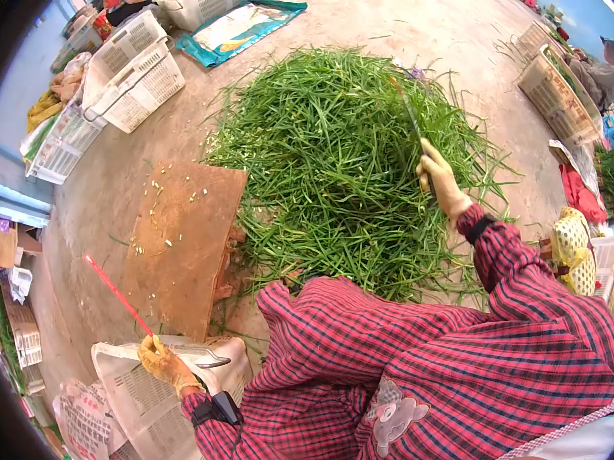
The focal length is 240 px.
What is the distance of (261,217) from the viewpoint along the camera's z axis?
2.651 ft

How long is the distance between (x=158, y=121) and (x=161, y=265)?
3.082ft

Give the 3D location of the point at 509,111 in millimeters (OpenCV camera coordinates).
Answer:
(1288, -779, 949)

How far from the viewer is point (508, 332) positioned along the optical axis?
0.498 feet

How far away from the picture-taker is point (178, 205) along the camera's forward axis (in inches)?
21.74

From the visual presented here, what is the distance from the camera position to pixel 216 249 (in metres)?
0.521

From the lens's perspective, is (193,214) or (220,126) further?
(220,126)

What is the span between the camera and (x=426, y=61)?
3.065ft

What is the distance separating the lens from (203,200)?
1.778 feet

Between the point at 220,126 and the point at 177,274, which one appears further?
the point at 220,126

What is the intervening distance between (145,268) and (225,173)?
347mm

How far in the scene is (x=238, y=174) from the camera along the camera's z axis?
549 mm

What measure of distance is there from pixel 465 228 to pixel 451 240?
45.6cm

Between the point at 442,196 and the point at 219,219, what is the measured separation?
0.489 meters

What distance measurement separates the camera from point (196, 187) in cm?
54.6

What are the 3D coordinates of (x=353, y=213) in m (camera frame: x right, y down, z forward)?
(0.137, -0.048, 0.681)

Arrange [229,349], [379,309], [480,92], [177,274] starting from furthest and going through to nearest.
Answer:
[480,92] → [229,349] → [177,274] → [379,309]

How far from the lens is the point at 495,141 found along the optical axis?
2.745 ft

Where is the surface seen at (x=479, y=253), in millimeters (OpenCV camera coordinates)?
(308, 43, 342)

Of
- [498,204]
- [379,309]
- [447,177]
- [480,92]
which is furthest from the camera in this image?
[480,92]

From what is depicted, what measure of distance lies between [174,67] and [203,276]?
1.025 metres

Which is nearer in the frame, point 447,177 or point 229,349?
point 447,177

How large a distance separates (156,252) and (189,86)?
95.9cm
